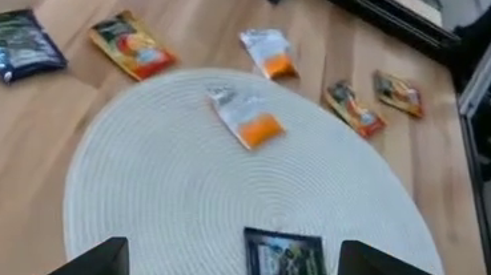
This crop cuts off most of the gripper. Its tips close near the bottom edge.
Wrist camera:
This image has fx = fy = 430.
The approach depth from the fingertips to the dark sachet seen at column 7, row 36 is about 0.301 m.
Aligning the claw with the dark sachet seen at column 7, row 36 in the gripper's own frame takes 0.184 m to the left and 0.051 m up.
